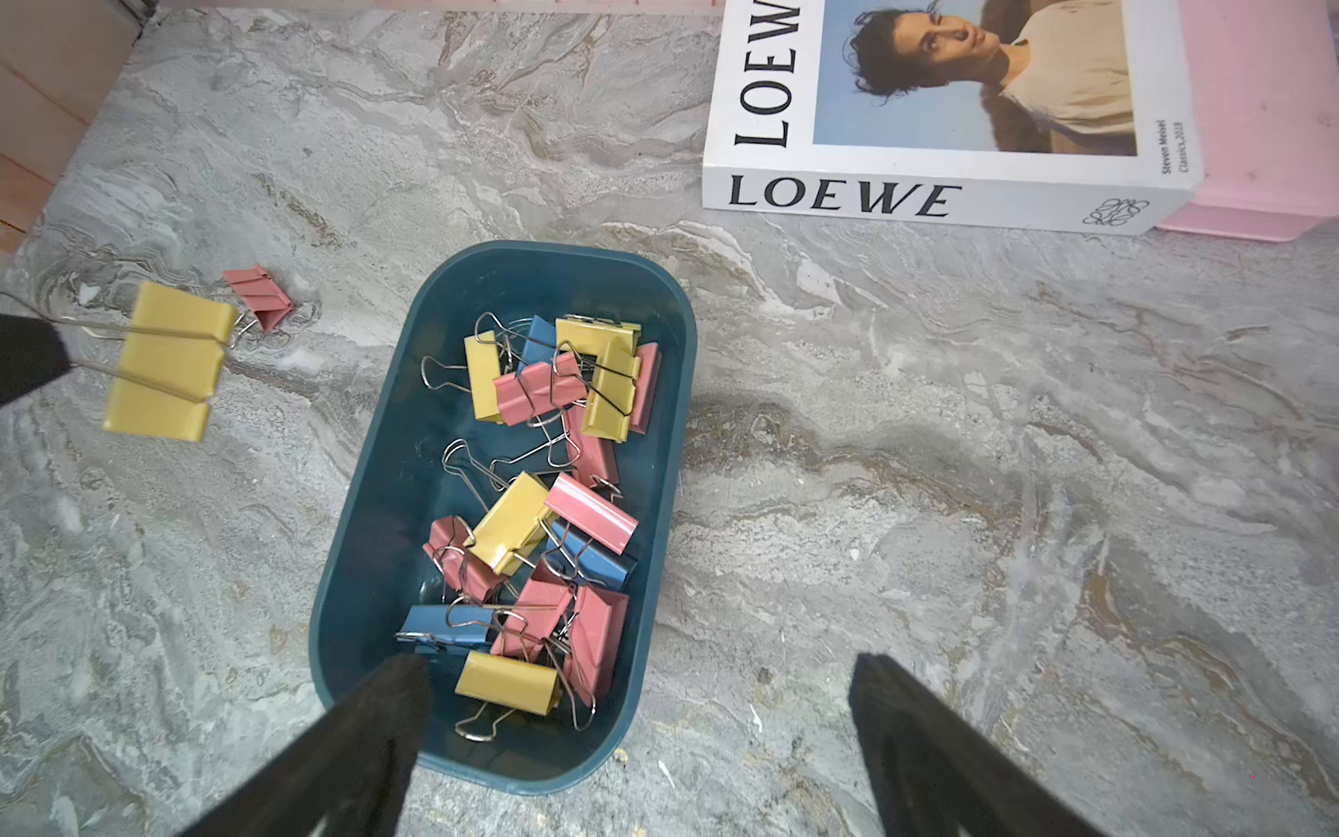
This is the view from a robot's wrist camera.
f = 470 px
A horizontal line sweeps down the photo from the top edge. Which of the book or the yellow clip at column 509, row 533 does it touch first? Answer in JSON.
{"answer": "the book"}
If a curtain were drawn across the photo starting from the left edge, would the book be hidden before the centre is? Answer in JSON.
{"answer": "no"}
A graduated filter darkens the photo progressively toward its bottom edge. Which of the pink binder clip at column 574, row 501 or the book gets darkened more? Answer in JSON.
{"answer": "the pink binder clip"}
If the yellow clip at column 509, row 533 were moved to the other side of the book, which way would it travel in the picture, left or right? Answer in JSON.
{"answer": "right"}
